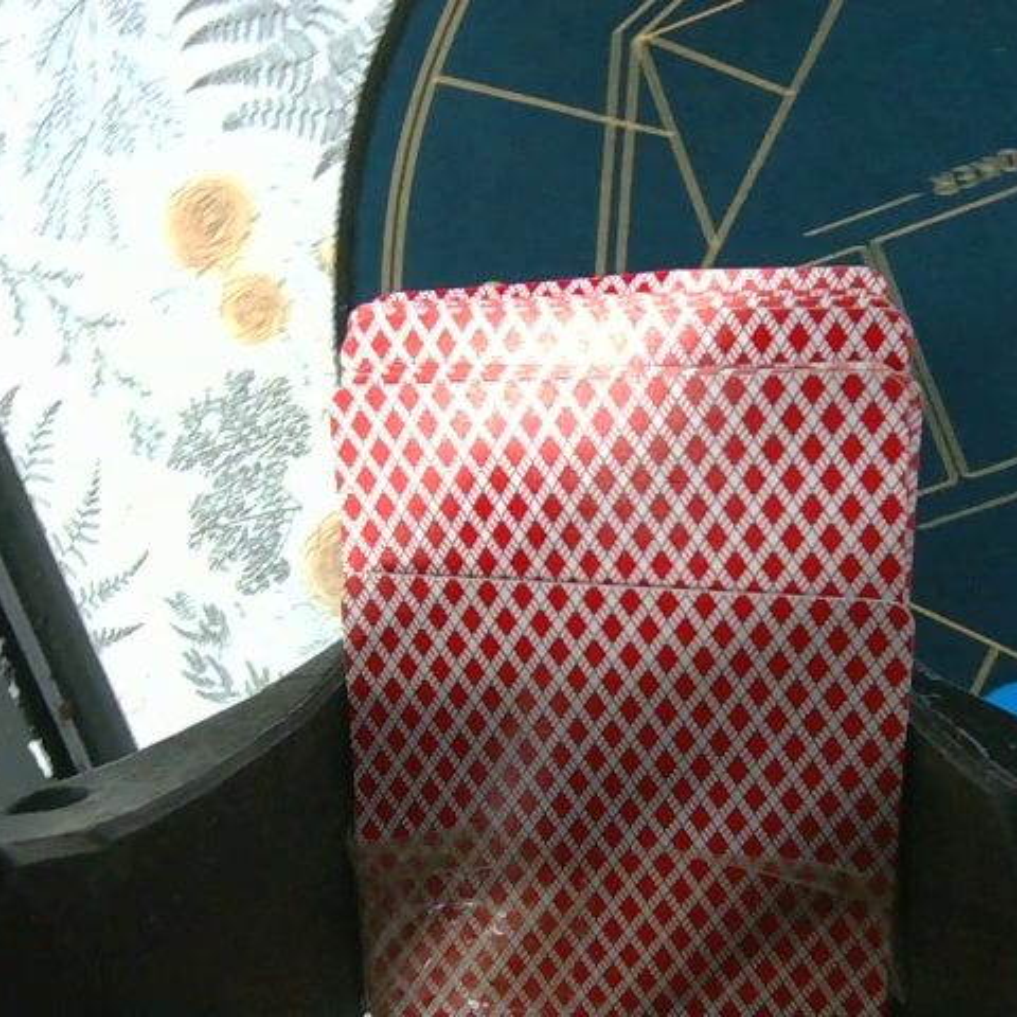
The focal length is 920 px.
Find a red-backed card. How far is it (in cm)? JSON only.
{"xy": [719, 477], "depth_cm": 9.7}
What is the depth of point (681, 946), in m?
0.102
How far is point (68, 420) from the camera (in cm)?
35.9
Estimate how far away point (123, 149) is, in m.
0.364
